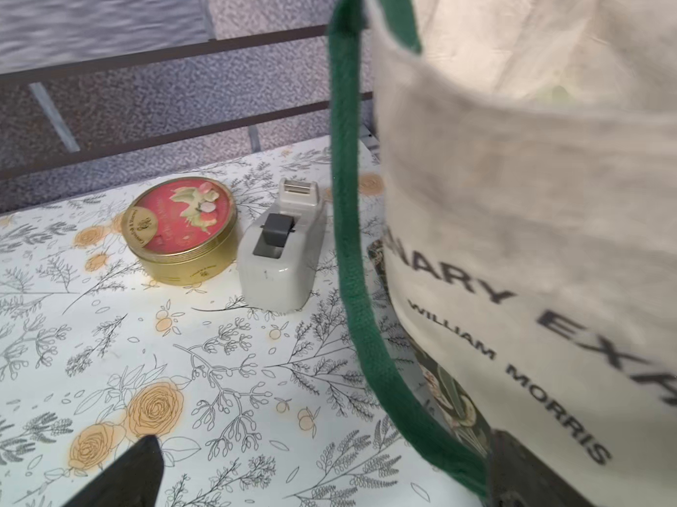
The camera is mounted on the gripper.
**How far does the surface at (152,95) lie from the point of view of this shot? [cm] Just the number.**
38.4

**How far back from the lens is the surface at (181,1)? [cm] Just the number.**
34.4

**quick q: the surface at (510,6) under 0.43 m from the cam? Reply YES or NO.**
YES.

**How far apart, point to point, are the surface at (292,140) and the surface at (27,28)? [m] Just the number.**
0.287

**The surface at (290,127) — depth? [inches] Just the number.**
18.9

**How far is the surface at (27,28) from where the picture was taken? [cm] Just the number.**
30.4

